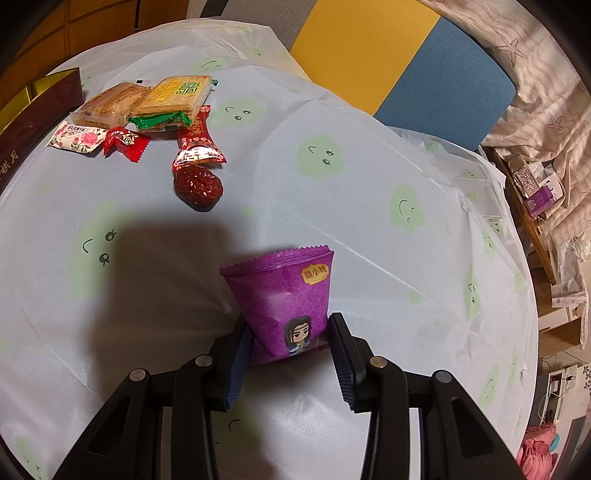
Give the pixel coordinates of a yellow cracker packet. (174, 98)
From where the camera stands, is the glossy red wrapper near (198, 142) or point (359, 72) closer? the glossy red wrapper near (198, 142)
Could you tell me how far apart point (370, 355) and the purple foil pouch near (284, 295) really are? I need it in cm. 4.4 cm
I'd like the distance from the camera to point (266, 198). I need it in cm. 15.3 cm
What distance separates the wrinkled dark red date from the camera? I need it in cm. 11.9 cm
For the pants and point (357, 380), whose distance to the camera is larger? pants not found
